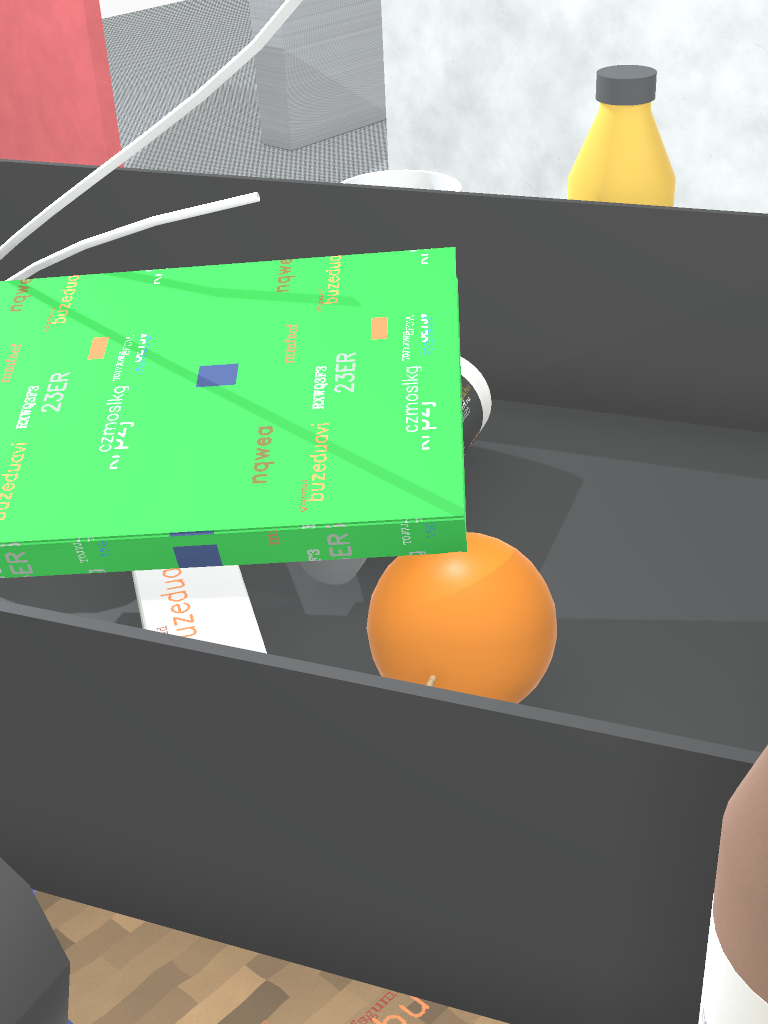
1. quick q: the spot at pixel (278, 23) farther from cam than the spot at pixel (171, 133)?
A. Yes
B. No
B
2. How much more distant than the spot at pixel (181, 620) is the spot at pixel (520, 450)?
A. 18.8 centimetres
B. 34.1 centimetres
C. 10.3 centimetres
A
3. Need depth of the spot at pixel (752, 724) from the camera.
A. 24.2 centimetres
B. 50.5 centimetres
B
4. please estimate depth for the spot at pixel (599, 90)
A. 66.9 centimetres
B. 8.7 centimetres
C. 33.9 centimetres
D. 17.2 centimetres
A
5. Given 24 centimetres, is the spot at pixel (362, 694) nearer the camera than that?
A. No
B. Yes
A
